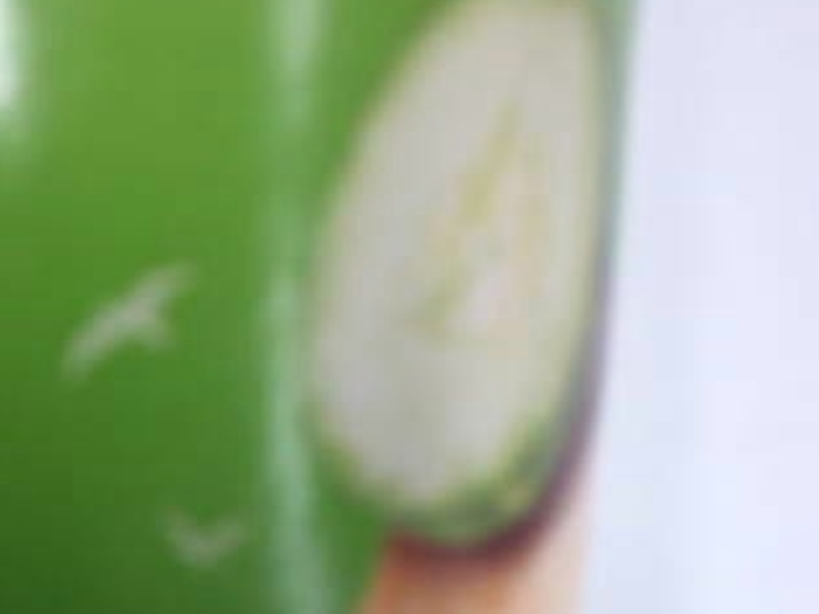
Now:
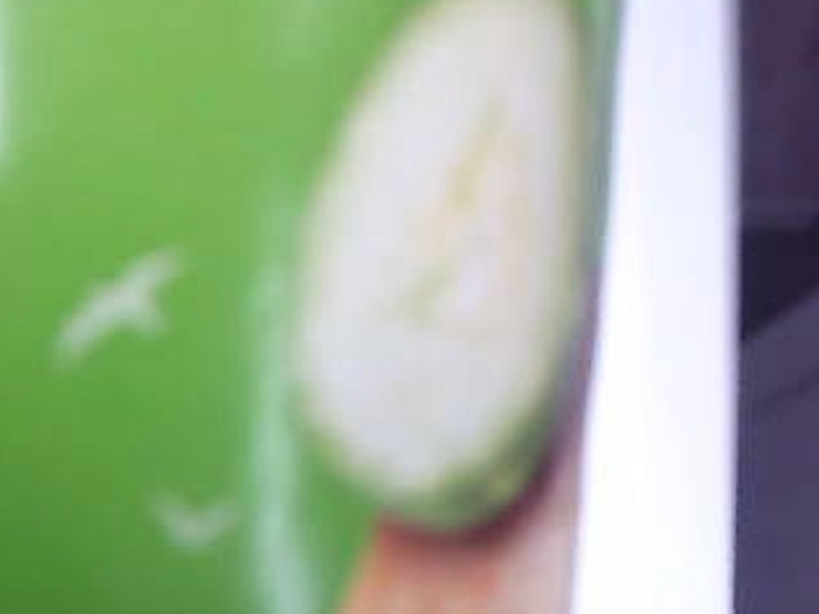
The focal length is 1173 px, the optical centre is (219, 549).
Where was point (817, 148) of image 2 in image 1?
out of view
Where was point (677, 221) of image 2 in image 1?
out of view
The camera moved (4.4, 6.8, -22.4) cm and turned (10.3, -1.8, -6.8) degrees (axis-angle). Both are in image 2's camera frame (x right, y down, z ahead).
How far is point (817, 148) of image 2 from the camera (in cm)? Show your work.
In image 1: out of view, so can't triangulate
Depth ≈ 109.8 cm
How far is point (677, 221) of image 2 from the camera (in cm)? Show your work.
In image 1: out of view, so can't triangulate
Depth ≈ 33.1 cm
